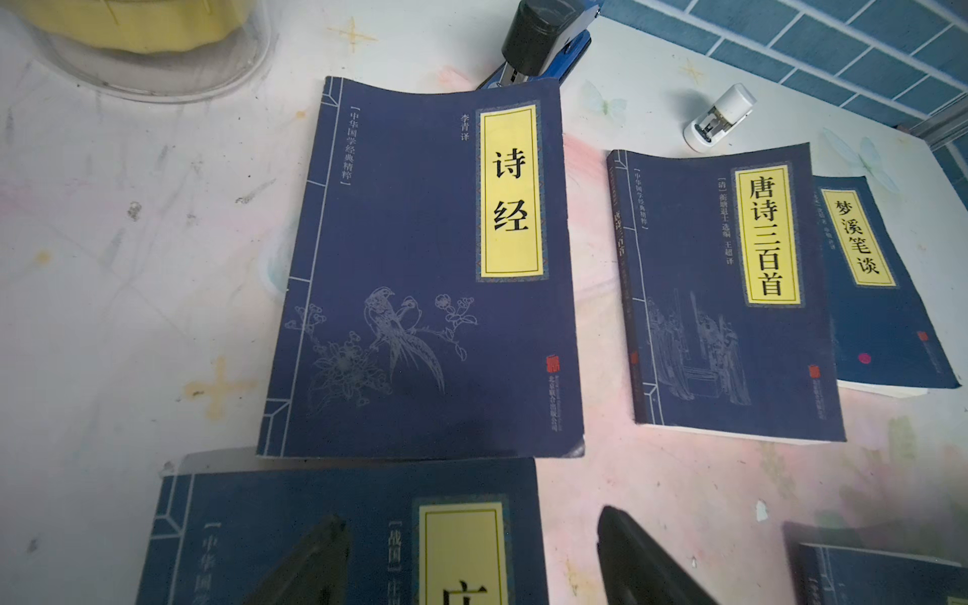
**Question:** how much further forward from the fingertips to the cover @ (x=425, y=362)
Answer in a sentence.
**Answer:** Along the tool axis, the cover @ (x=425, y=362) sits beyond the tool tip by 64mm.

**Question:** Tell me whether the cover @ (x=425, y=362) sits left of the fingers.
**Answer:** yes

